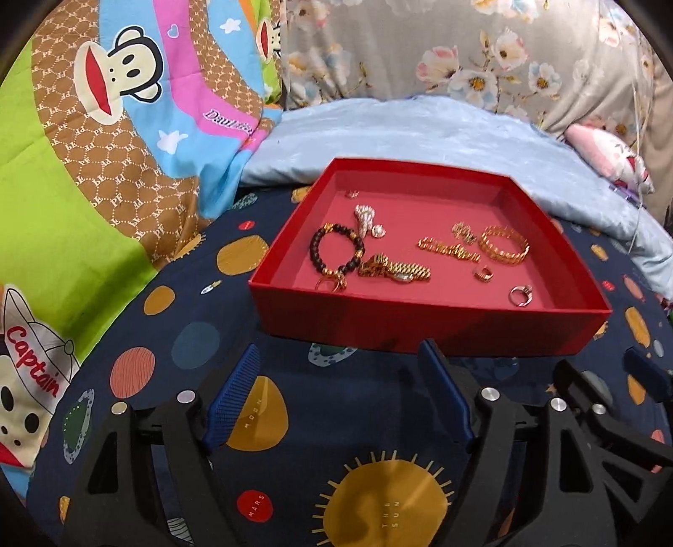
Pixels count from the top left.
<question>how far away is point <530, 302> from the camera in this shot
Measure in inches.</question>
<answer>6.9</answer>
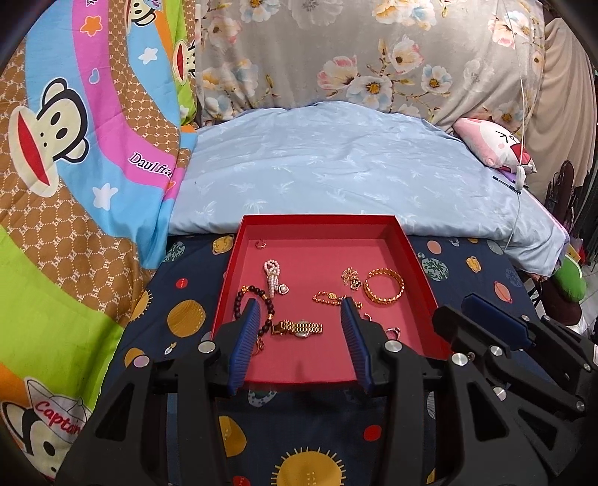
<question>how far away is point <336, 173> from the camera in this shot
Measure in inches.</question>
<answer>19.3</answer>
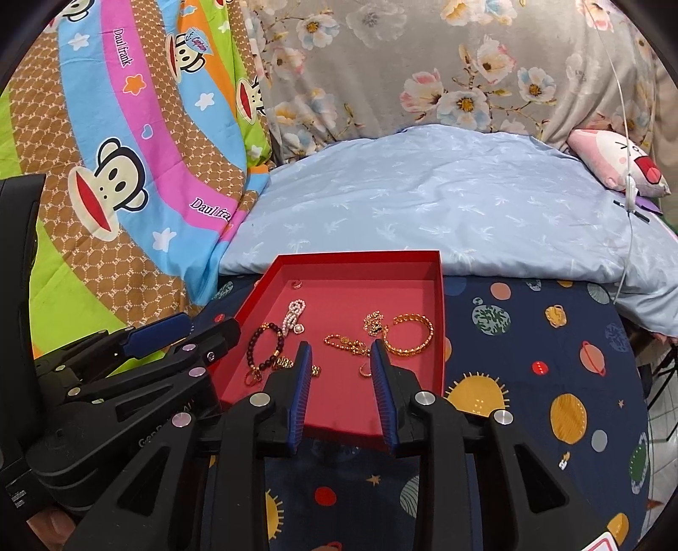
<question>how far away is point <347, 183> from the camera in this shot
Measure in inches.</question>
<answer>25.2</answer>
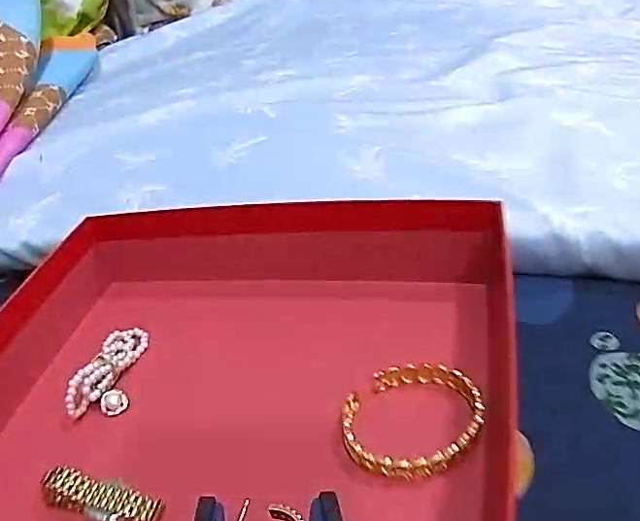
<question>how far away is point <468, 399> from the camera in this shot
Measure in inches.</question>
<answer>9.6</answer>
